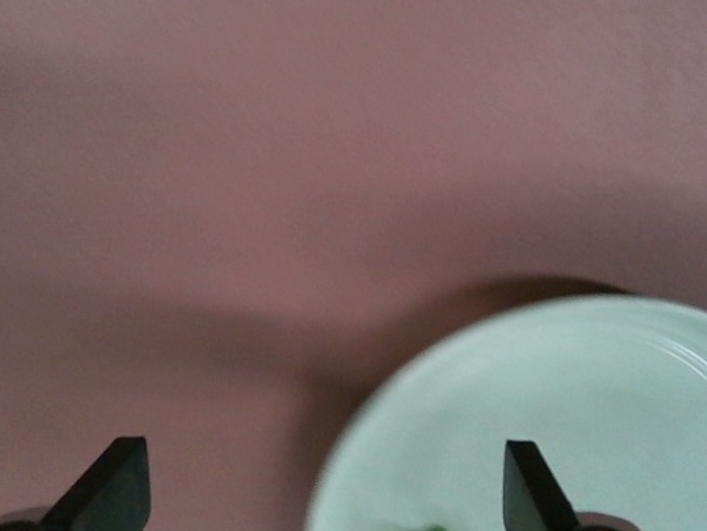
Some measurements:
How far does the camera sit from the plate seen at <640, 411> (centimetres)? Estimated at 23.0 centimetres.
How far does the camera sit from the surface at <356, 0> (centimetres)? Estimated at 19.1 centimetres.
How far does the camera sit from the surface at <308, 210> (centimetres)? Estimated at 21.0 centimetres.
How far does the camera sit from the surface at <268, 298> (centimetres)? Estimated at 21.9 centimetres.
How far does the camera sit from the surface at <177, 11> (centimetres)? Estimated at 19.1 centimetres.
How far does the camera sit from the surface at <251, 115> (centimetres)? Estimated at 20.1 centimetres.
